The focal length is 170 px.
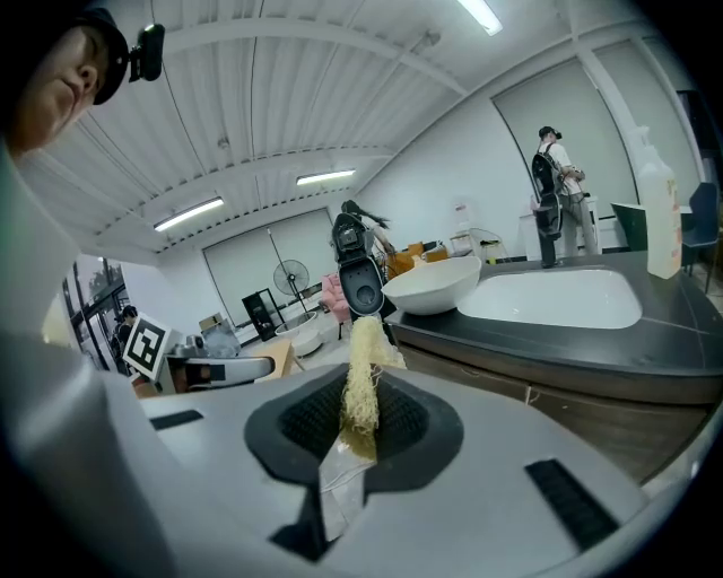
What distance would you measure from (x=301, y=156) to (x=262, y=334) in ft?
11.532

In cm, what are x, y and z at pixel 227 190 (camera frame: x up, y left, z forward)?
(158.8, 227.1, 228.4)

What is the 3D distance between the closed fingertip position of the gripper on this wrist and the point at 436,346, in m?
0.337

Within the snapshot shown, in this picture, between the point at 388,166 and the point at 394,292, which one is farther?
the point at 388,166

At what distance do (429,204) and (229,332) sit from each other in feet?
16.421

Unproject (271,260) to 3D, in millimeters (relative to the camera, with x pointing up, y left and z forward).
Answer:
(560, 2203, 3971)

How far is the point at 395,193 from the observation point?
367.6 cm

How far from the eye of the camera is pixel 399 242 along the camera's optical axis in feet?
13.863

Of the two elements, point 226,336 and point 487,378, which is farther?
point 226,336

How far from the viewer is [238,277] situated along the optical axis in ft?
11.909

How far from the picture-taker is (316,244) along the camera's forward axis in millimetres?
4457

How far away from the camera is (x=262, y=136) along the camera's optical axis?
5.226 feet

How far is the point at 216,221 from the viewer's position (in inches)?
120.38

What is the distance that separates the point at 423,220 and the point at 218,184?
3.692m

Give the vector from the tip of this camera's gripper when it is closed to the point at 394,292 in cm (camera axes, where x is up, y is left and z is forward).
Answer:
(1.8, -12.6, 47.1)

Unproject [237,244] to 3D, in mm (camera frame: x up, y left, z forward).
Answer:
(929, 2966, 3585)

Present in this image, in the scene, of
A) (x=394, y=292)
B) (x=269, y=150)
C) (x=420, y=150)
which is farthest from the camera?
(x=420, y=150)

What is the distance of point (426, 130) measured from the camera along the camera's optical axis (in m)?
2.412

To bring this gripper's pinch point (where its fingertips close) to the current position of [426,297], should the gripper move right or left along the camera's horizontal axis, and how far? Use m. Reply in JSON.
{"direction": "right", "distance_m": 0.163}

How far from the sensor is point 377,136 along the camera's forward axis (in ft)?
8.367

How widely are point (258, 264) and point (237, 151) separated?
2709 mm

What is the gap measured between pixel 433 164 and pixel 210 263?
5.263m

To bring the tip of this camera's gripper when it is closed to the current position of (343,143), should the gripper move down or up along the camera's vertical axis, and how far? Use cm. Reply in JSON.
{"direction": "up", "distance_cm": 247.3}

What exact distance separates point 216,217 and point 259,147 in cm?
210.6

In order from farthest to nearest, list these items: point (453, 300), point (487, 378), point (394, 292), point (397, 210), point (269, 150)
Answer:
point (397, 210) → point (269, 150) → point (394, 292) → point (453, 300) → point (487, 378)

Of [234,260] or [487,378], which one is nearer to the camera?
[487,378]

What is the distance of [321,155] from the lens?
95.74 inches
